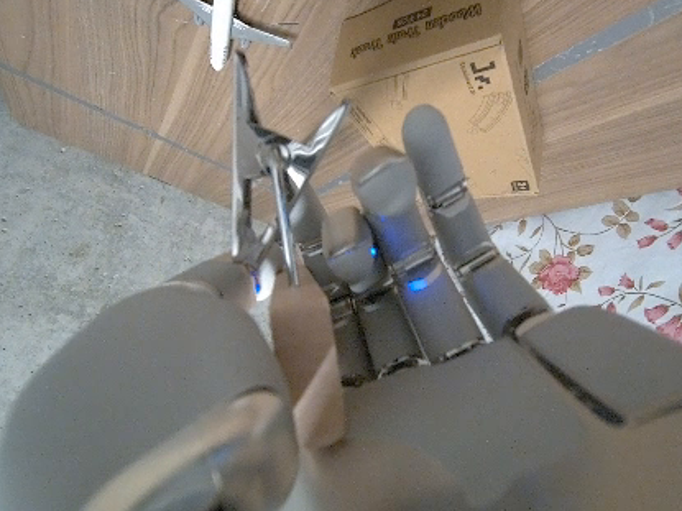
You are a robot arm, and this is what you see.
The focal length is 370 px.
**Where along the depth axis is the surface at x=104, y=186, counting from the camera?**
approx. 79.5 centimeters

**Determine whether the surface at x=132, y=58 or the surface at x=618, y=13 is closer to the camera.**
the surface at x=618, y=13

**Depth of the surface at x=552, y=206 from the viewer?**
approx. 55.1 centimeters

**Depth of the surface at x=27, y=340 from the viewer?**
approx. 70.2 centimeters

